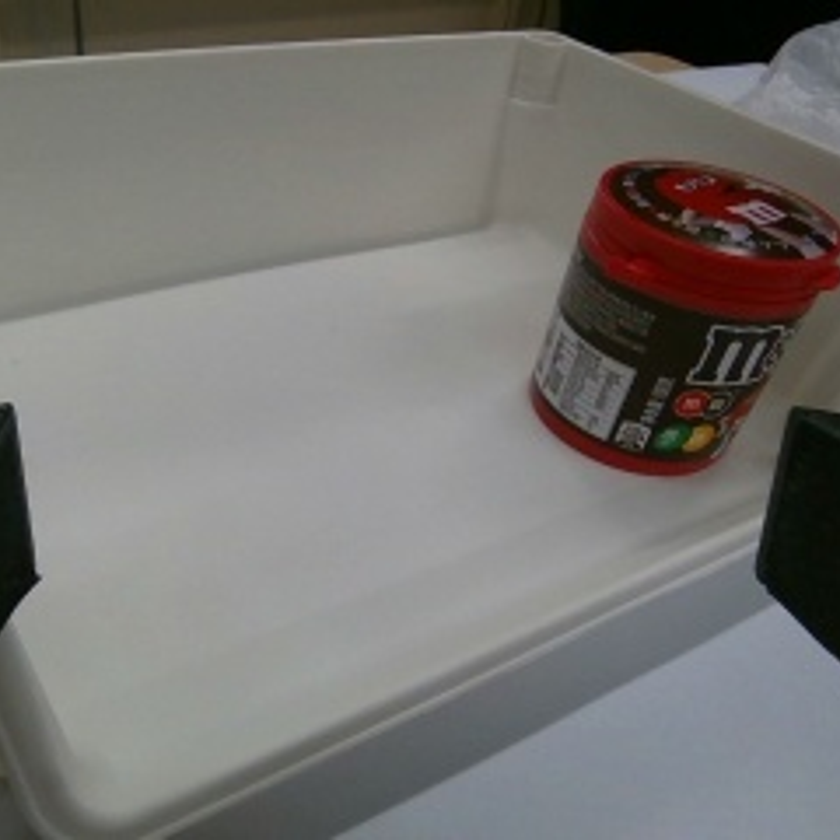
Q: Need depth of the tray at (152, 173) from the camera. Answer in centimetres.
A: 26.8 centimetres.
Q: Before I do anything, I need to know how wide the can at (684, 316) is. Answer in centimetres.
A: 5.9 centimetres.
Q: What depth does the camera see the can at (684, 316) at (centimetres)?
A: 19.6 centimetres.
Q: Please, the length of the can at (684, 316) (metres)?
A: 0.088 metres.
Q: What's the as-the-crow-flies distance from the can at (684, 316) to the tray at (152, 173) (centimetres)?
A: 18.0 centimetres.
